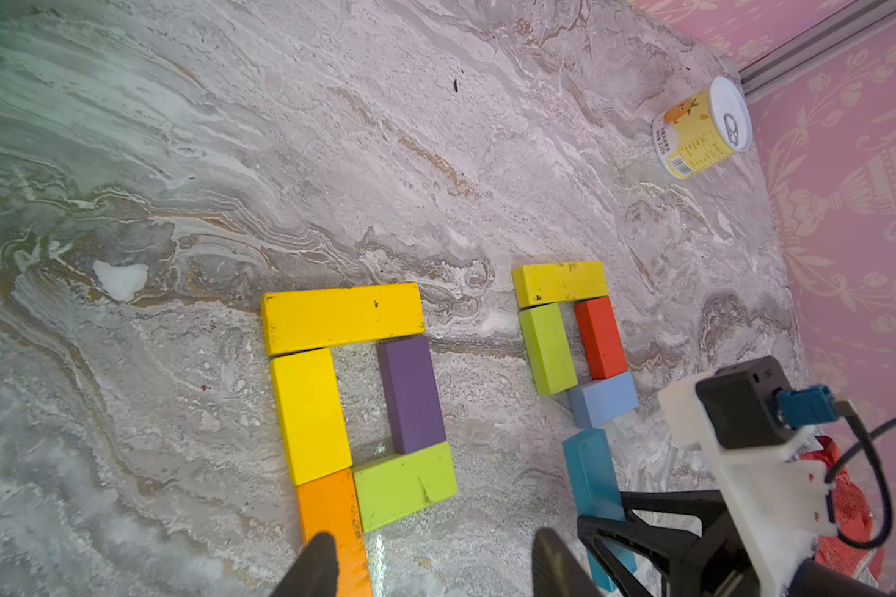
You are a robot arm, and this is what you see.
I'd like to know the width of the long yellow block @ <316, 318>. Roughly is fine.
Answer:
3 centimetres
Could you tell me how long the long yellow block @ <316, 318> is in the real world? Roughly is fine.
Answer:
9 centimetres
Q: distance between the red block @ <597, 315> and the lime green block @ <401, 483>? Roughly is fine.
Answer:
20 centimetres
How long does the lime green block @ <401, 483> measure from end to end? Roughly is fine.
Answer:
6 centimetres
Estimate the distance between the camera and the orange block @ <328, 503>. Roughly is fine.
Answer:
21 centimetres
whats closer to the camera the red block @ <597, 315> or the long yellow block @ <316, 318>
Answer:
the long yellow block
